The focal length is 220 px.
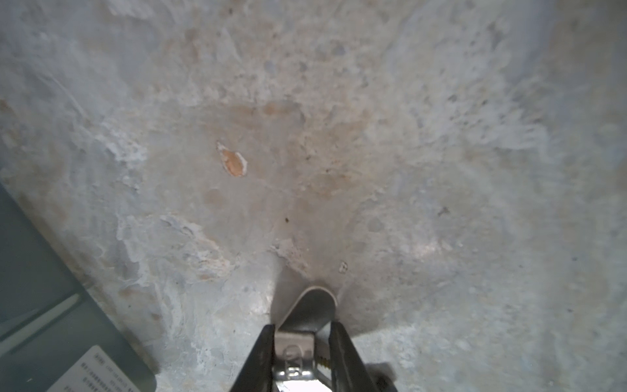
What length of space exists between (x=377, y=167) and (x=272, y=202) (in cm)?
3.8

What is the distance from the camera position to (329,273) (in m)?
0.086

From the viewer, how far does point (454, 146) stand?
65mm

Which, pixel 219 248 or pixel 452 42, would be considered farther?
pixel 219 248

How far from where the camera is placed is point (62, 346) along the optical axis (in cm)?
8.9

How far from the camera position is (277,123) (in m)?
0.070

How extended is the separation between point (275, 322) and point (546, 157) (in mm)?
109

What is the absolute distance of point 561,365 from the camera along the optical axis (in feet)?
0.280

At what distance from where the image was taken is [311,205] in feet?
0.256

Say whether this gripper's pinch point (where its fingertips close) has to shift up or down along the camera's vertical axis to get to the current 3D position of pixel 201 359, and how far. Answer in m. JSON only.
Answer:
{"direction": "down", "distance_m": 0.022}

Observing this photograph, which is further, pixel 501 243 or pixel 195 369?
pixel 195 369

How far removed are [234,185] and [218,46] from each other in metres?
0.040

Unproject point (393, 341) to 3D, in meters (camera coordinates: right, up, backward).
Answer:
(0.038, -0.052, -0.093)

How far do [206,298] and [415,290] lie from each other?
8.9 cm

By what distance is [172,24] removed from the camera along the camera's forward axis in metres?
0.065

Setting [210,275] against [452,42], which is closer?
[452,42]

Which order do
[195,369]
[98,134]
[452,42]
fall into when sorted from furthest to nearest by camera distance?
[195,369] → [98,134] → [452,42]

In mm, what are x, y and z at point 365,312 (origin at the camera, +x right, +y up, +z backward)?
(26, -39, -90)

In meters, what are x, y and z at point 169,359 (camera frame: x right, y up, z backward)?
(-0.072, -0.075, -0.119)

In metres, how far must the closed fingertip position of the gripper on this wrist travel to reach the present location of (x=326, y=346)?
0.014

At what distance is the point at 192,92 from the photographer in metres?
0.071

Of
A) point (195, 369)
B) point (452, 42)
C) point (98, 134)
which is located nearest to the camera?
point (452, 42)

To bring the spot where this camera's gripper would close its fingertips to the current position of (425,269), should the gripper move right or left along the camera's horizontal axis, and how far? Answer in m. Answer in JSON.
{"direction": "right", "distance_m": 0.046}

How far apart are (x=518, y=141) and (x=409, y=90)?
34 mm

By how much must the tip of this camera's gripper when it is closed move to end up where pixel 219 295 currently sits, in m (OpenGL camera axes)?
(-0.036, 0.015, -0.004)

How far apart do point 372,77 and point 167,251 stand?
98 millimetres

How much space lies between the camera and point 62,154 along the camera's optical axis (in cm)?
8.5
